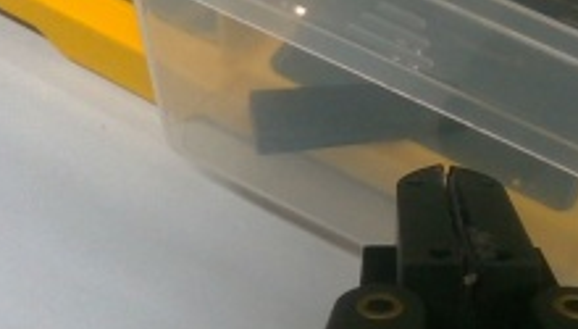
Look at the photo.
So is the point at (258, 167) further from the camera than 13 inches, would you say? (yes/no) no
Give the depth of the point at (253, 319) relative to the camera. Report lengths in inches. 6.1 inches
Along the viewing direction, how far away is the point at (466, 203) in inches? 3.6 inches
Camera-to-point at (74, 156) range in inches? 7.3 inches
Distance, the point at (258, 167) to the point at (74, 156) in inches? 2.2 inches
